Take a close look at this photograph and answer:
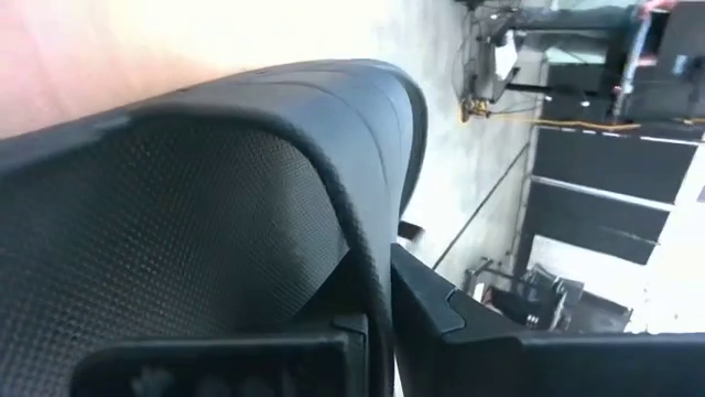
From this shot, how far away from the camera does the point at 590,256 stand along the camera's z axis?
4256 mm

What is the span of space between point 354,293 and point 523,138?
4.807 meters

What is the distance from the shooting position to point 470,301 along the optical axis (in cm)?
7.1

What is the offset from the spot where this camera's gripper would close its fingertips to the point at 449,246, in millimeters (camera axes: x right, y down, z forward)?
(891, 430, 3166)

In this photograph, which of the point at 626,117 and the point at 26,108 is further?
the point at 626,117

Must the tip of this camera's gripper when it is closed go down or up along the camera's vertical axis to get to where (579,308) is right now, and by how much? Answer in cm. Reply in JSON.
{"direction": "down", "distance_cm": 126.9}

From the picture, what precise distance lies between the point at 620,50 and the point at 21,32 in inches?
121.80

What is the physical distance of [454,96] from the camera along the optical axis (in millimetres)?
2589

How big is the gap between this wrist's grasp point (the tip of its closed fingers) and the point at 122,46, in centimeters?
21.6

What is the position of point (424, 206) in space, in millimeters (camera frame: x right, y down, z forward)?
(543, 72, 2652)

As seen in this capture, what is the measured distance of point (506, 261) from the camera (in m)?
5.044

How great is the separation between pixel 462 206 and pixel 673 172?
2.307 metres

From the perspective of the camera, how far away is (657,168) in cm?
368.5

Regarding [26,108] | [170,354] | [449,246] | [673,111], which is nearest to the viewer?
[170,354]

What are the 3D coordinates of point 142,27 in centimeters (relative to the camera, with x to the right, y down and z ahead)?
(-13.1, -10.7, 22.4)

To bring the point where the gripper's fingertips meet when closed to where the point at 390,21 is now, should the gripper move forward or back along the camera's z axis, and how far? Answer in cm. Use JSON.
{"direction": "forward", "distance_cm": 167.9}

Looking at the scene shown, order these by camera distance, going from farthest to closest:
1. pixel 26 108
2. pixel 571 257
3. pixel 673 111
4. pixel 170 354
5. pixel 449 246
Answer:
pixel 571 257 → pixel 449 246 → pixel 673 111 → pixel 26 108 → pixel 170 354

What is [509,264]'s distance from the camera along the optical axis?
508.6 centimetres

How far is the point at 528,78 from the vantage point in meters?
3.434

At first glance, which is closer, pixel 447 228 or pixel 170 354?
pixel 170 354

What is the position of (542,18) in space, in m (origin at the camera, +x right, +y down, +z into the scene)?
(1.522, -1.416, 2.832)

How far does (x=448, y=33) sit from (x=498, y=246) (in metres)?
3.167

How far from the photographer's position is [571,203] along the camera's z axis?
4.310 meters

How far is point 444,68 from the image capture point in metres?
2.375

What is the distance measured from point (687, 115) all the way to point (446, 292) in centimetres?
322.3

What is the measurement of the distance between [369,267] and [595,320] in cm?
495.4
